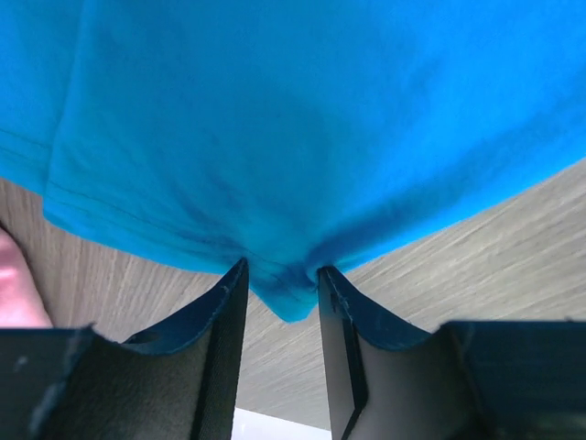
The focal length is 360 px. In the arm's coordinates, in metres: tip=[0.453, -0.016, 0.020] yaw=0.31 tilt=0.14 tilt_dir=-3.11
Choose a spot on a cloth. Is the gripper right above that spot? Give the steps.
Cloth: at (296, 137)
Spot straight below the gripper: (285, 266)
Offset right in the image ≈ 0.002 m
Offset up in the image ≈ 0.060 m
Image right, in the arm's axes = (cos(yaw), sin(yaw)) = (cos(0.31), sin(0.31)) = (0.952, 0.305)
Image up, in the arm's axes = (-sin(yaw), cos(yaw)) = (-0.305, 0.952)
Move = offset right · image right + offset up · image up = 0.002 · (0.952, 0.305) + 0.060 · (-0.305, 0.952) = (-0.016, 0.058) m
Target = tip + move = (0.453, -0.016) + (-0.016, 0.058) = (0.437, 0.042) m
Distance to move = √((-0.016)² + 0.058²) = 0.060 m
Lined up (within 0.02 m)? 0.060 ≥ 0.02, so no
